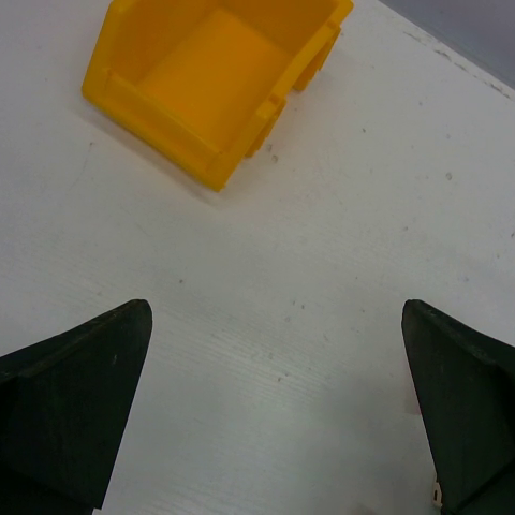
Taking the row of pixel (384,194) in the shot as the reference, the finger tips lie below it.
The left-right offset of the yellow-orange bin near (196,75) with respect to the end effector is 7.4 cm to the left.
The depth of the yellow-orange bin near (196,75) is 35.6 cm.
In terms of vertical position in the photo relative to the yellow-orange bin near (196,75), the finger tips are further down.
